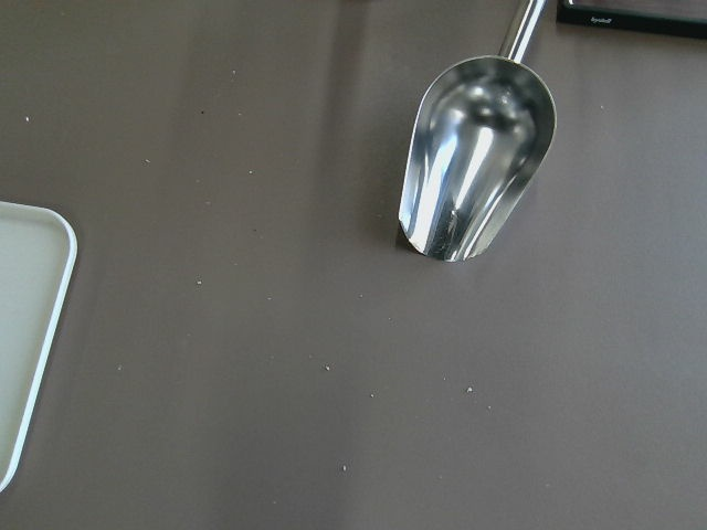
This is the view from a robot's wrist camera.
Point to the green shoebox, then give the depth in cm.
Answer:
This image doesn't seem to have a green shoebox in it.
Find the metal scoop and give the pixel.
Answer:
(475, 176)
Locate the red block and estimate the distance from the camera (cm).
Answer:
This image doesn't seem to have a red block in it.
